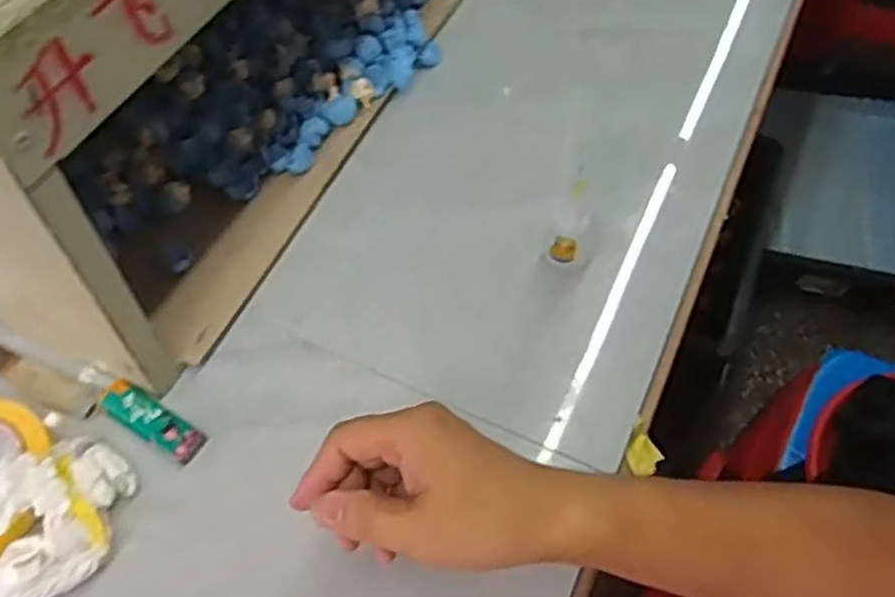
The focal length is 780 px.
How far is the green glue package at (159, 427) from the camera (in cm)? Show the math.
Endpoints: (106, 389), (199, 451)
Real size ≈ 7.4 cm
Apparent size = √((199 − 106)² + (451 − 389)²) = 112 px
Distance from the camera = focal length × real size / apparent size = 780 × 7.4 / 112 = 51.5 cm
